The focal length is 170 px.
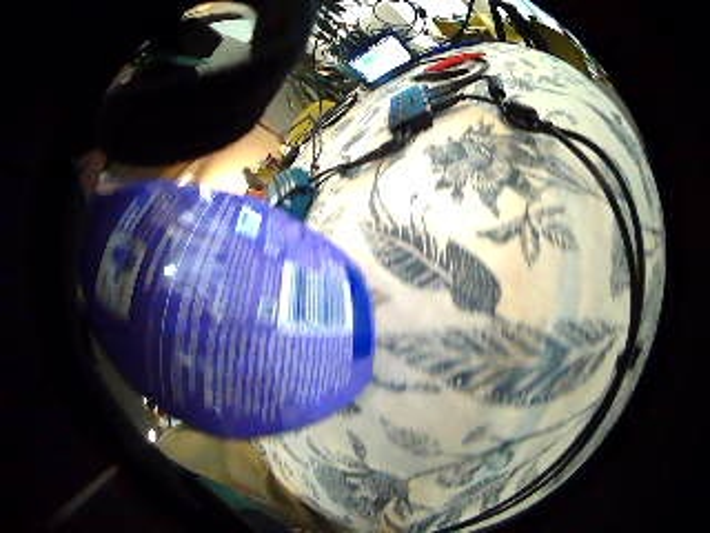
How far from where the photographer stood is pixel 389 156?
132mm

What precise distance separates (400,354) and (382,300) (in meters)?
0.03

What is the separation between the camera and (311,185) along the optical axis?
0.635ft

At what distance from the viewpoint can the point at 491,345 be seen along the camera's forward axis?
0.05 metres

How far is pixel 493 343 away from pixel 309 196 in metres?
0.21

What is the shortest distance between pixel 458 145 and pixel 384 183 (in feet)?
0.20

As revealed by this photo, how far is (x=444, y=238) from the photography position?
0.08 meters

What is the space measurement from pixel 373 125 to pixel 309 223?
15.3 centimetres

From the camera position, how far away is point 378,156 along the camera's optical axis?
13.2cm

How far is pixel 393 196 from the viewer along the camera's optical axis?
11.2 centimetres

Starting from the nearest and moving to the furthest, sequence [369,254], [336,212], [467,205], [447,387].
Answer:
[447,387] → [467,205] → [369,254] → [336,212]

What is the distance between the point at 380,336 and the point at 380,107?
29.0 cm

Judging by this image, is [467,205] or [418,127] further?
[418,127]

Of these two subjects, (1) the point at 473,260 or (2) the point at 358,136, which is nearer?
(1) the point at 473,260

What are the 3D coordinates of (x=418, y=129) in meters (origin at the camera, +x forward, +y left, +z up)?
(0.116, -0.049, 0.108)

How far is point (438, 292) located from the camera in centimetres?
7.1

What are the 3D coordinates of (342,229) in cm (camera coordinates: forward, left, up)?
(13.9, 1.5, 2.2)

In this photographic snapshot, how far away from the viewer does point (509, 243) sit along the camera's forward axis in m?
0.06

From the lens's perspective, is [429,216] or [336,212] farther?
[336,212]

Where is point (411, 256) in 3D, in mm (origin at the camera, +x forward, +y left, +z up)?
(88, -27, 0)

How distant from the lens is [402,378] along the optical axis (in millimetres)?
66

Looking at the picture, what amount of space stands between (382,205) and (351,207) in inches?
1.38

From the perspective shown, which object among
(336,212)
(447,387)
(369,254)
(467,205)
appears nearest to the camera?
(447,387)
